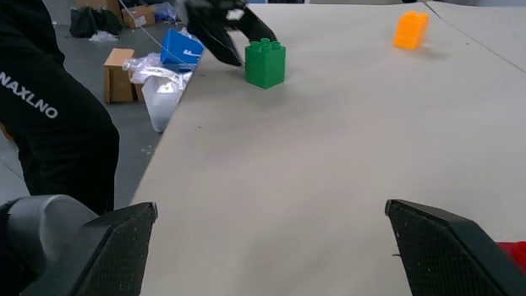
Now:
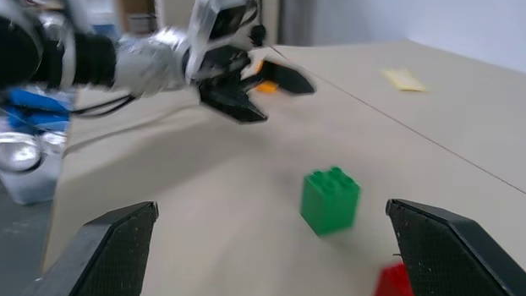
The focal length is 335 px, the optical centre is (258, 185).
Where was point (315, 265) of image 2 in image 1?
hidden
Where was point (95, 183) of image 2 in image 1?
[205, 106]
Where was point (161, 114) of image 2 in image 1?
hidden
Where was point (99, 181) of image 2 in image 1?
[209, 105]
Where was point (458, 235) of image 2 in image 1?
on the gripper
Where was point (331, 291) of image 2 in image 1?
hidden
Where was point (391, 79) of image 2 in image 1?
out of view
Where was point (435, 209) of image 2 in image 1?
on the gripper
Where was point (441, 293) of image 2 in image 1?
on the gripper
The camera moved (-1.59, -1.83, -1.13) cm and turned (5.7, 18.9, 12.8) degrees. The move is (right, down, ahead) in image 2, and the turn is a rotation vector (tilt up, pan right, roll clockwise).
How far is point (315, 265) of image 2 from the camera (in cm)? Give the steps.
Same point in image 1: hidden, so can't triangulate
Depth ≈ 23.2 cm
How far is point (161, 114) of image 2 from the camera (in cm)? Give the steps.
Same point in image 1: hidden, so can't triangulate
Depth ≈ 42.3 cm
